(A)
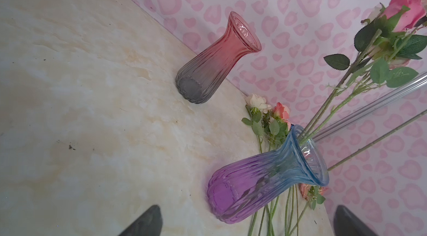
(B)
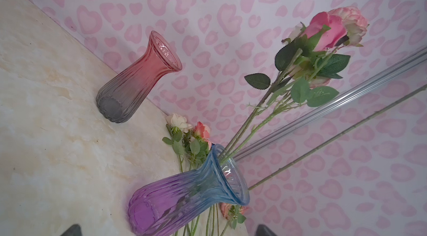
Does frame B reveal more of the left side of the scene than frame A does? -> no
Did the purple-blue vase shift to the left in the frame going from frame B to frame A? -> no
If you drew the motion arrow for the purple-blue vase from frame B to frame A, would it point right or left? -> right
